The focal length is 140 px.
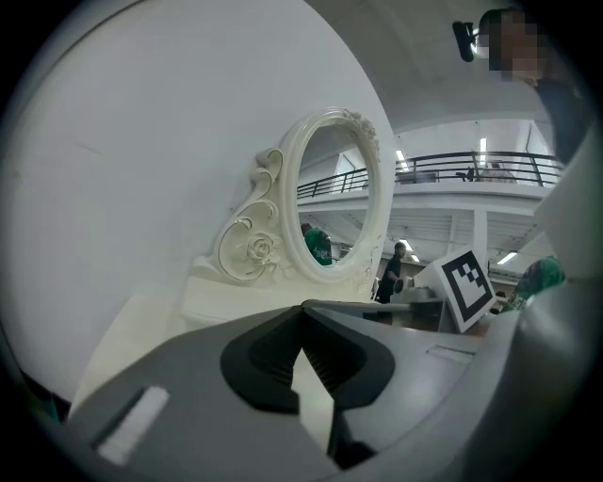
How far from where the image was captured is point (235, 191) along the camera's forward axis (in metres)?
0.301

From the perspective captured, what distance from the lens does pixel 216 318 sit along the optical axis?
151mm

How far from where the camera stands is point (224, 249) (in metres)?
0.266

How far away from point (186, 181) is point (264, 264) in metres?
0.249

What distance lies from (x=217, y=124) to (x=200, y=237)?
10.52 inches

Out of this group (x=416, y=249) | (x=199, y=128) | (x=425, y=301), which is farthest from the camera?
(x=416, y=249)

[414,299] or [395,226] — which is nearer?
[414,299]

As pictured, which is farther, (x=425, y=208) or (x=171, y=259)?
(x=425, y=208)

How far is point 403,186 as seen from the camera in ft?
9.144

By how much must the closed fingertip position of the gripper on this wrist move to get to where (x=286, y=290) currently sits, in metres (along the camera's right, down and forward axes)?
(-0.046, 0.084, 0.263)

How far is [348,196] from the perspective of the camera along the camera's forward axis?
3.403 metres

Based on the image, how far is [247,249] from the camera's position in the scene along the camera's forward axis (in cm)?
28.2

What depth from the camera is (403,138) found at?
3053 mm

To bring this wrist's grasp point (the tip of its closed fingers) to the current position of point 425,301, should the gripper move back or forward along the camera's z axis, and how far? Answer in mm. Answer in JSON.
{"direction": "back", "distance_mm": 21}

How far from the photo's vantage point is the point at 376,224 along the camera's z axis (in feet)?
2.081

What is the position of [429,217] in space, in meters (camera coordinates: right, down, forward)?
(3.086, -0.536, 2.709)

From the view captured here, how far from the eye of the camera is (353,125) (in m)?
0.471

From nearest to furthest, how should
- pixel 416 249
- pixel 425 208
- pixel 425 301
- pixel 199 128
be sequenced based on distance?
pixel 425 301
pixel 199 128
pixel 425 208
pixel 416 249

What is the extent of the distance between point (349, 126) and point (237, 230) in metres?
0.591

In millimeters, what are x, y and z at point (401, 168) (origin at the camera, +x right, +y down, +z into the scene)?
(2781, -1993, 3178)

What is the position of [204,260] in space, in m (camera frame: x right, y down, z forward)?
(-0.194, 0.041, 0.255)

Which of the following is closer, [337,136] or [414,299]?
[414,299]

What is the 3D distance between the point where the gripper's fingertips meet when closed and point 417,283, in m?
0.120

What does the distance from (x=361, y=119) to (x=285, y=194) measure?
20.54 inches

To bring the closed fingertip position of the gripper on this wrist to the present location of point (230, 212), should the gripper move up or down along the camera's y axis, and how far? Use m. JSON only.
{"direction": "up", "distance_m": 0.117}

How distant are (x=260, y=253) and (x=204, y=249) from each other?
0.124m

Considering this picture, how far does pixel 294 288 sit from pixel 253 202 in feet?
0.827
